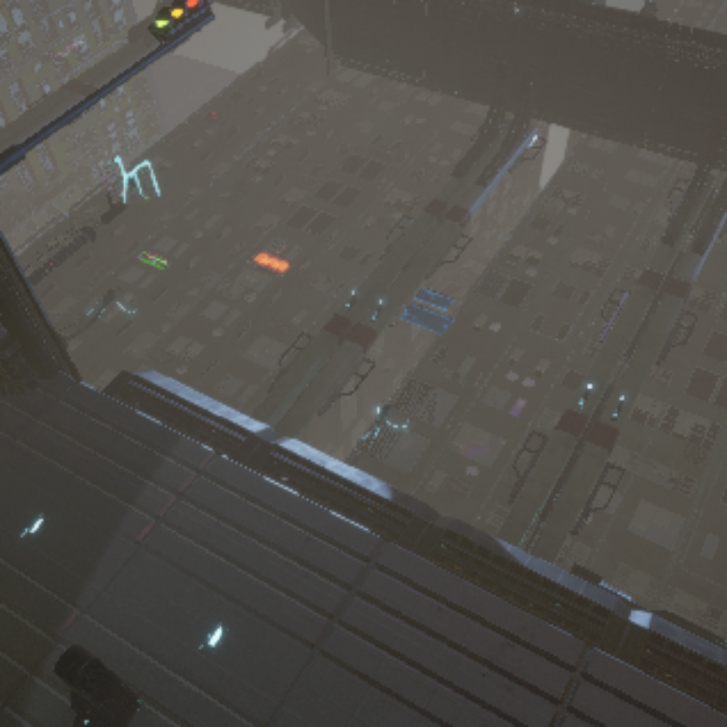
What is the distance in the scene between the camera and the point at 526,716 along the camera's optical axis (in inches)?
661

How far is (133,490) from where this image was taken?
845 inches

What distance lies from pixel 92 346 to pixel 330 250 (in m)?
14.9

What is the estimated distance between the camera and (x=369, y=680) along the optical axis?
57.6 feet

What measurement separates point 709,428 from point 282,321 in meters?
23.1

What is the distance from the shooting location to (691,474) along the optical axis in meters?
34.9

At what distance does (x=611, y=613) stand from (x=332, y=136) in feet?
137

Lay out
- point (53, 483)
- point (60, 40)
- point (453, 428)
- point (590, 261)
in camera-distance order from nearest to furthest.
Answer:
1. point (53, 483)
2. point (453, 428)
3. point (590, 261)
4. point (60, 40)

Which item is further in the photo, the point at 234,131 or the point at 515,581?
the point at 234,131

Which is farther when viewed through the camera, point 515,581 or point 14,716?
point 515,581

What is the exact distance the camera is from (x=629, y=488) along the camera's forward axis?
33.7 m

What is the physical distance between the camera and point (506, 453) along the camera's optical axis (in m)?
35.2

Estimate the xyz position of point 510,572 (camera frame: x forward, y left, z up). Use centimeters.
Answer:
(1989, -411, -589)

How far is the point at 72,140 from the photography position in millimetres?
82412

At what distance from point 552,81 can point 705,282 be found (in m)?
14.5

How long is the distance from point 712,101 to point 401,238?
49.2 feet

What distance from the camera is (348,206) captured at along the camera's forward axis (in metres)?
45.9

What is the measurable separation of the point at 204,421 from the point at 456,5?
25.6 metres

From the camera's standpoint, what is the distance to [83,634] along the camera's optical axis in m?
18.6

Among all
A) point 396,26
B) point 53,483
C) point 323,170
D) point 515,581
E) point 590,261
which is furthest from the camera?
point 323,170

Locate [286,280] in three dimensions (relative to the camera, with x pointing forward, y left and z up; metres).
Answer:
(42.45, 4.38, 4.54)

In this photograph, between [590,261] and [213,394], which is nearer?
[213,394]

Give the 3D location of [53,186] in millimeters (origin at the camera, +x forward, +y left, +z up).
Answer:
(81788, 33661, 18773)
